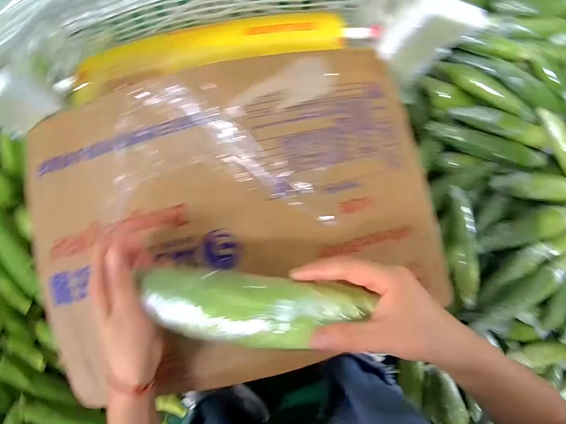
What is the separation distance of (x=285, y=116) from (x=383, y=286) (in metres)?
0.211

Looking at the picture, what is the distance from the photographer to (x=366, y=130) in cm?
36.0

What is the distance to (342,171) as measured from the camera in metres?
0.350

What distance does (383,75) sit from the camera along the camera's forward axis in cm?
35.9

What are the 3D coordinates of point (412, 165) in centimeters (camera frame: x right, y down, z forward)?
(14.9, -5.4, 36.1)

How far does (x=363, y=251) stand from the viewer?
0.339 meters

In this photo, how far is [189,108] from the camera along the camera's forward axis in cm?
34.2

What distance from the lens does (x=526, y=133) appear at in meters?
0.517

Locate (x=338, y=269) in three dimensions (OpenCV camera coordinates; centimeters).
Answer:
(4.0, 4.2, 23.7)

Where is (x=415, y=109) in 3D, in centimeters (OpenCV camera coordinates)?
(26.5, -21.3, 61.6)

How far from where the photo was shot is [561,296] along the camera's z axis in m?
0.472

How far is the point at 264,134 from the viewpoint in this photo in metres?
0.344

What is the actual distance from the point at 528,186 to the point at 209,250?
0.600 m

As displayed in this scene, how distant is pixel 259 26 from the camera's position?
409mm
